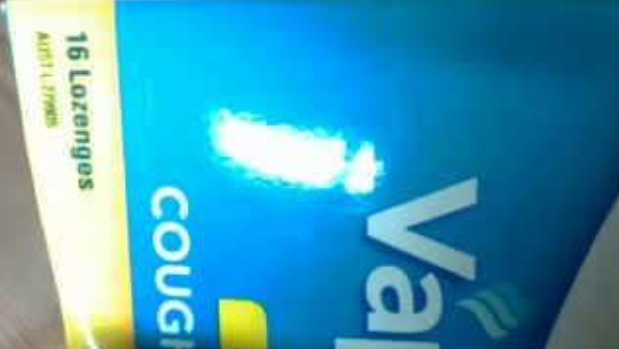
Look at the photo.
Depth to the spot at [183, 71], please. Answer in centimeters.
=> 6.6
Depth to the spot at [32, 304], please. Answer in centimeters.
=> 36.5
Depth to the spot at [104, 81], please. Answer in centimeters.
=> 6.8
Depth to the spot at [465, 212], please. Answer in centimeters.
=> 6.2
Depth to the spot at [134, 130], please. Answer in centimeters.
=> 6.8
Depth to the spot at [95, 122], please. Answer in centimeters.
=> 6.9
